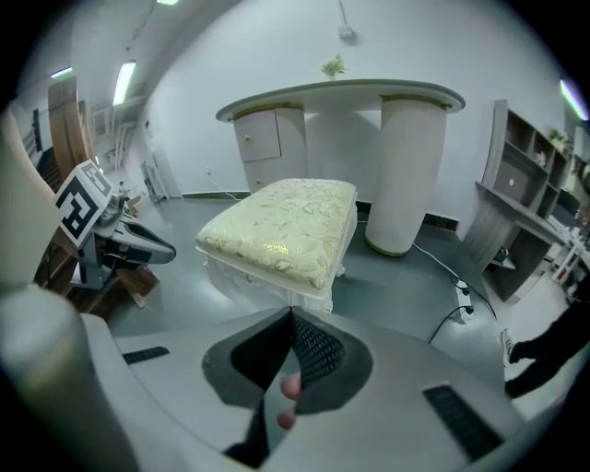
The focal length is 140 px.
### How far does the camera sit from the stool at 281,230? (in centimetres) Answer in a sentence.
Its depth is about 18.7 centimeters.

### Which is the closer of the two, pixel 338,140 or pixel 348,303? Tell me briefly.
Closer: pixel 348,303

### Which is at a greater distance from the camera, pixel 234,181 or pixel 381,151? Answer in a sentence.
It would be pixel 234,181.

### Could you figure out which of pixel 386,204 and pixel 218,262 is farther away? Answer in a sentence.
That would be pixel 386,204.

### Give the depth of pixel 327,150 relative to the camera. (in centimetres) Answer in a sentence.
I'd estimate 87.4 centimeters.

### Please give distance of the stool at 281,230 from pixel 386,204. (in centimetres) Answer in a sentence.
I get 57.7 centimeters.

